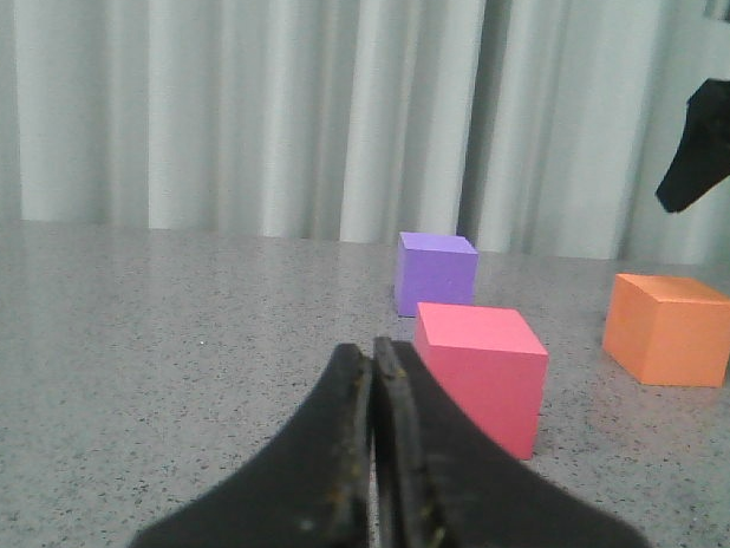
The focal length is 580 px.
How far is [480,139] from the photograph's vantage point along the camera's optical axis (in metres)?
0.716

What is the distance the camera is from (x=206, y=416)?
1.059ft

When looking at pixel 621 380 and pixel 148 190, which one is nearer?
pixel 621 380

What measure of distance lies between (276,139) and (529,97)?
1.013 ft

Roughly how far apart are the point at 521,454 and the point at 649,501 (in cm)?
6.1

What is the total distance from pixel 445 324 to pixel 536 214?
0.496 m

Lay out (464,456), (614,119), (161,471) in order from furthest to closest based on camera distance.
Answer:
(614,119), (161,471), (464,456)

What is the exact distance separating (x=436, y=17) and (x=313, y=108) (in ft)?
0.585

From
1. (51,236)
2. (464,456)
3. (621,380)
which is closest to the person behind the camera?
(464,456)

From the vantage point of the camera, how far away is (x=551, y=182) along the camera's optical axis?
0.747 meters

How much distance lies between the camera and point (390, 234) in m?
0.744

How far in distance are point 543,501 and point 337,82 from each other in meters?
0.681

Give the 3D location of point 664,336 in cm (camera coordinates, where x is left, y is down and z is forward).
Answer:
(-20.2, 4.2, 39.4)

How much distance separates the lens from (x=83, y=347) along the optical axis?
390 millimetres

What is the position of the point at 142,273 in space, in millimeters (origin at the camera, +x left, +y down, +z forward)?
(206, -1, 542)

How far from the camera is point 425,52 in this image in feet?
2.227

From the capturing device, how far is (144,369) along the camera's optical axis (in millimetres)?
368

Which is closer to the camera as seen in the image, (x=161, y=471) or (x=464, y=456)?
(x=464, y=456)

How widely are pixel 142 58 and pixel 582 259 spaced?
0.587 metres

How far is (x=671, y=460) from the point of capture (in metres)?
0.319

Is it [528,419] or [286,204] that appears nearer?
[528,419]

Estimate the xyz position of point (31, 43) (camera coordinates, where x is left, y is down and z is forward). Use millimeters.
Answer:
(368, -255, 637)

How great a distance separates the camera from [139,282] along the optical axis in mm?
517
